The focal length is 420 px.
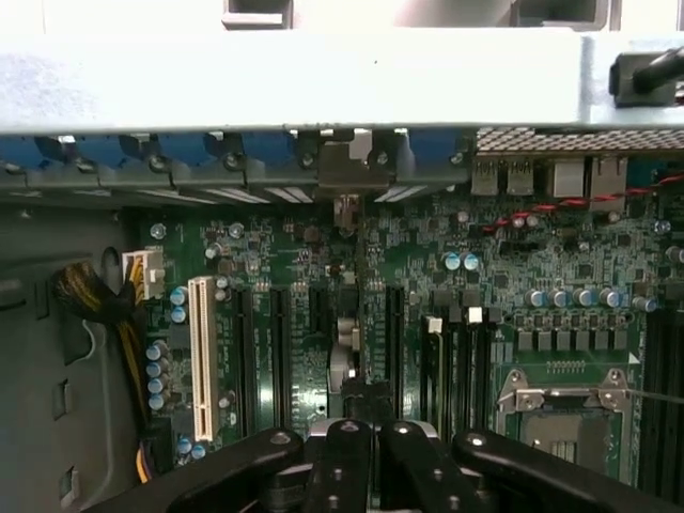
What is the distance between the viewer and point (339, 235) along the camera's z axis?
22.6cm

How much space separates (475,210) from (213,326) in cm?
15.2

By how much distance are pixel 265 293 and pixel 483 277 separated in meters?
0.118

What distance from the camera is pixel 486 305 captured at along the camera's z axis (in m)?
0.228

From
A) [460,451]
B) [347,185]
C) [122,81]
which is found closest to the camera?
[122,81]

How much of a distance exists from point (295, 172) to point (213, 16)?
6.77 inches

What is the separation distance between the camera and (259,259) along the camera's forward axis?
226 millimetres

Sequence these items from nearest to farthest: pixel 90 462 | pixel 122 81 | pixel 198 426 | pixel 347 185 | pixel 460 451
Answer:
pixel 122 81, pixel 460 451, pixel 347 185, pixel 90 462, pixel 198 426

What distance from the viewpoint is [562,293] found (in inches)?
8.61

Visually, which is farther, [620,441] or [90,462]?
[620,441]

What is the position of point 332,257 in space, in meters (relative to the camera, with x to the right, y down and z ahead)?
(-0.004, -0.002, 0.226)

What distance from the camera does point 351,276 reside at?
0.742 feet

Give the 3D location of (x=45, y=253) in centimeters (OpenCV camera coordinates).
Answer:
(-11.6, -0.3, 16.4)

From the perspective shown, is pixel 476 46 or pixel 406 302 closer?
pixel 476 46

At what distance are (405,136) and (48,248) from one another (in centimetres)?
14.6

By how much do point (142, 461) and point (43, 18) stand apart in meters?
0.246

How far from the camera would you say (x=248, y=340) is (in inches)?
8.98

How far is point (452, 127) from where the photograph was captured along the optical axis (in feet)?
0.250

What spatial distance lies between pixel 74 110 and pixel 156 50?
0.060ft

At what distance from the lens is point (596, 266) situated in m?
0.227

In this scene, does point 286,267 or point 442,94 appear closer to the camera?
point 442,94

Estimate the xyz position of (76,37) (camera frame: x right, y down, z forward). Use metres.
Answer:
(-0.046, -0.039, 0.072)

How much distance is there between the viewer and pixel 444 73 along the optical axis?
0.242 feet
